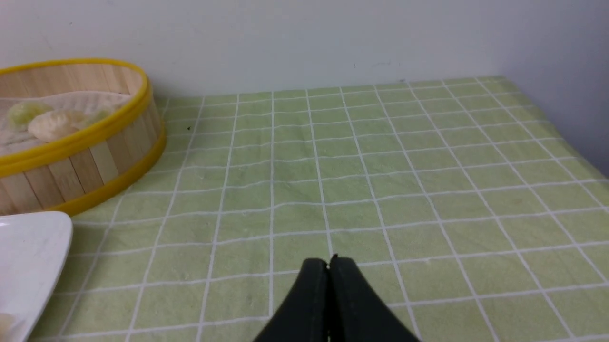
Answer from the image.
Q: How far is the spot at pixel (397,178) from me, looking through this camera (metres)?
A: 0.421 metres
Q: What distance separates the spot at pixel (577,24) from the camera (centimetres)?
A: 57.7 centimetres
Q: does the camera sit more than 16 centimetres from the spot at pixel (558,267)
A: yes
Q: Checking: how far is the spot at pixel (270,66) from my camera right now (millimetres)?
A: 592 millimetres
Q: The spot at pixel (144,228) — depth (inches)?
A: 14.9 inches
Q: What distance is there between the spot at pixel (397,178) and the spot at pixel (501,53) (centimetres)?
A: 30.2 centimetres
